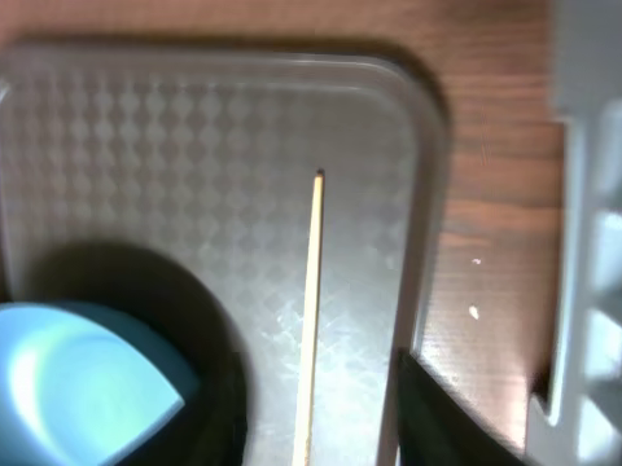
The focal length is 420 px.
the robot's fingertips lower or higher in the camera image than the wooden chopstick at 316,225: Lower.
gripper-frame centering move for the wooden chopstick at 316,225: 0.2 centimeters right, 2.8 centimeters down.
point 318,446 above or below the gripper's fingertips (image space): Below.
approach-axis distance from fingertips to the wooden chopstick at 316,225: 15.3 centimeters.
